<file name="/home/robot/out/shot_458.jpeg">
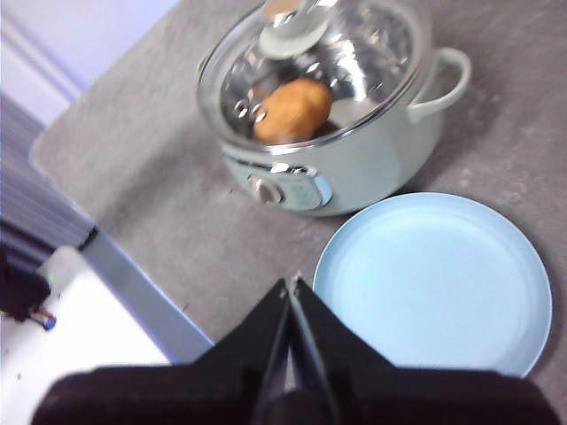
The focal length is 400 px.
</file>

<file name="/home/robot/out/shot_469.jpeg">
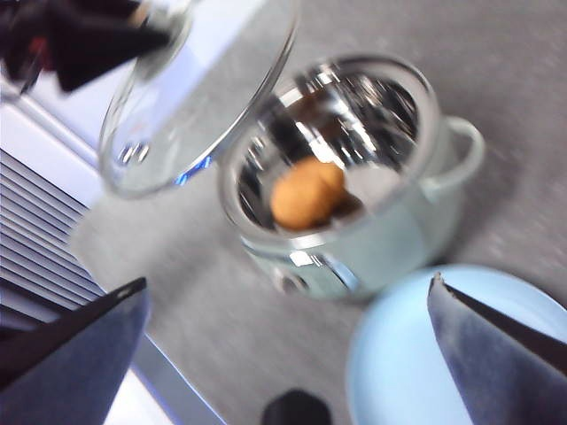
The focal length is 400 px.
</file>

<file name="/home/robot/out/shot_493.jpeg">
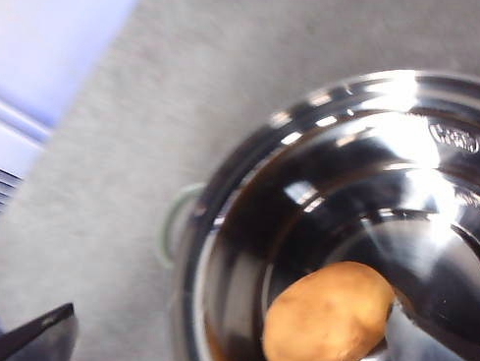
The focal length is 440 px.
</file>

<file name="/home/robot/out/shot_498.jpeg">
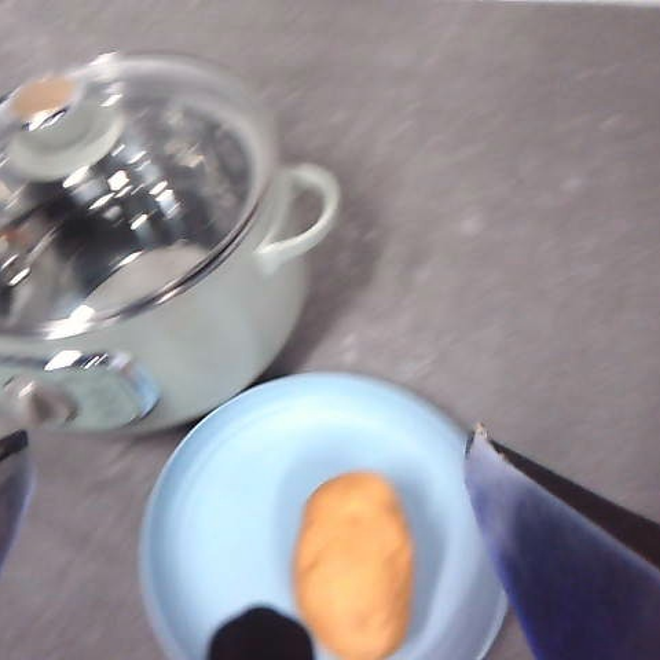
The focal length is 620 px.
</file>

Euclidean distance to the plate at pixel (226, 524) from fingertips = 26.2 cm.
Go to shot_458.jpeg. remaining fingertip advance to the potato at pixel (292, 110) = 31.2 cm.
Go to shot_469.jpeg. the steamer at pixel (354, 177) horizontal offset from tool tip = 8.2 cm to the right.
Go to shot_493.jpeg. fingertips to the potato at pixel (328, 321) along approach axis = 10.5 cm.
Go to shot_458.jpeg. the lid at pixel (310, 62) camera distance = 48.1 cm.
